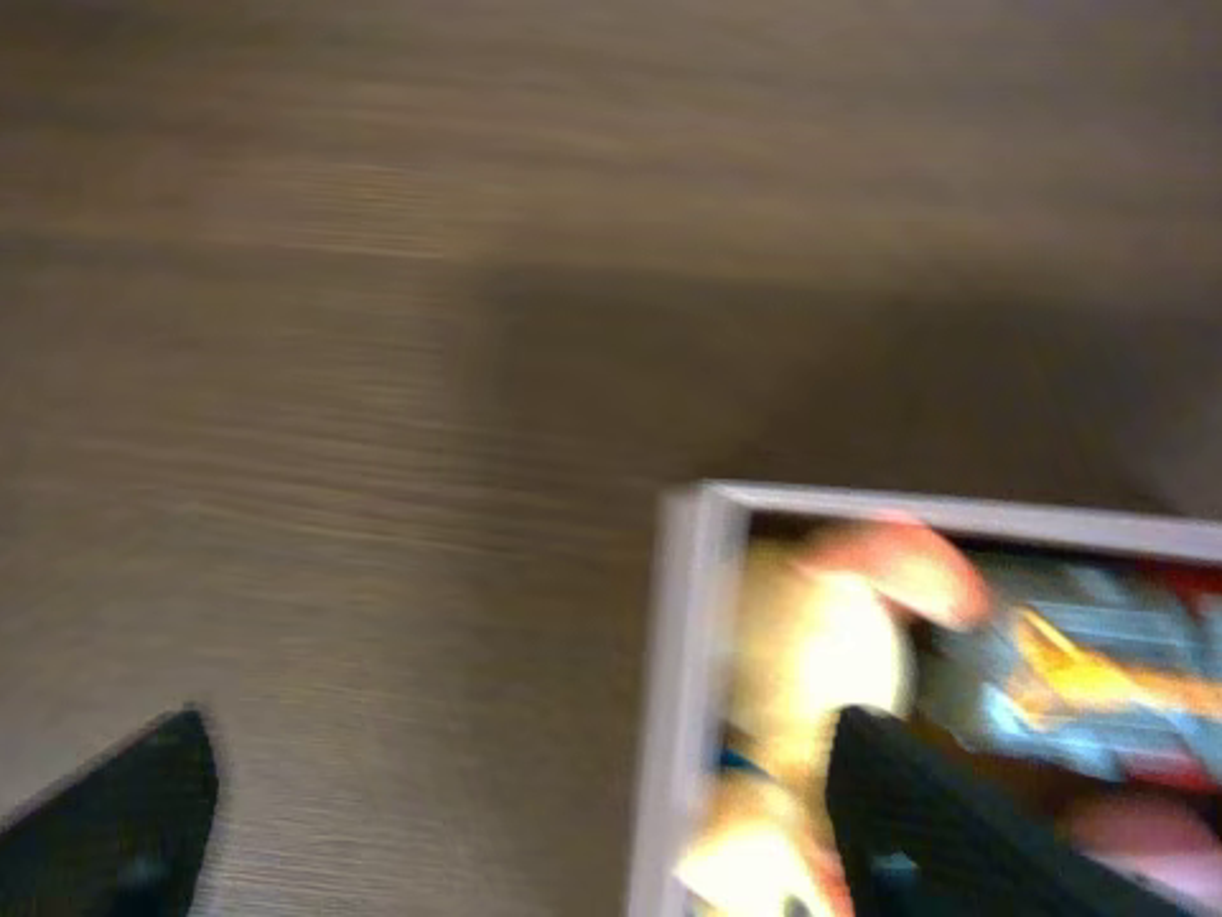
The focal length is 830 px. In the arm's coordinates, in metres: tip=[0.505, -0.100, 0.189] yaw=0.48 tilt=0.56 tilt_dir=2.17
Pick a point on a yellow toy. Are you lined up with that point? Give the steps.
Yellow toy: pixel (808, 668)
Spot straight below the gripper: (567, 613)
Error right in the image ~ 0.065 m
Error up in the image ~ -0.008 m
Image right, in the arm's axes = (cos(yaw), sin(yaw)) = (cos(0.48), sin(0.48)) = (0.887, 0.462)
Image up, in the arm's axes = (-sin(yaw), cos(yaw)) = (-0.462, 0.887)
Move = error right * image right + error up * image up = 0.065 * (0.887, 0.462) + (-0.008) * (-0.462, 0.887) = (0.061, 0.023) m
Goal = tip + move = (0.505, -0.100) + (0.061, 0.023) = (0.566, -0.077) m
Distance to move = sqrt(0.061**2 + 0.023**2) = 0.065 m
Lined up (within 0.02 m)? 0.065 >= 0.02, so no
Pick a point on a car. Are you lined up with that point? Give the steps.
Car: pixel (1136, 668)
Spot straight below the gripper: (567, 613)
Error right in the image ~ 0.142 m
Error up in the image ~ -0.006 m
Image right, in the arm's axes = (cos(yaw), sin(yaw)) = (cos(0.48), sin(0.48)) = (0.887, 0.462)
Image up, in the arm's axes = (-sin(yaw), cos(yaw)) = (-0.462, 0.887)
Move = error right * image right + error up * image up = 0.142 * (0.887, 0.462) + (-0.006) * (-0.462, 0.887) = (0.129, 0.060) m
Goal = tip + move = (0.505, -0.100) + (0.129, 0.060) = (0.634, -0.040) m
Distance to move = sqrt(0.129**2 + 0.060**2) = 0.142 m
Lined up (within 0.02 m)? 0.142 >= 0.02, so no
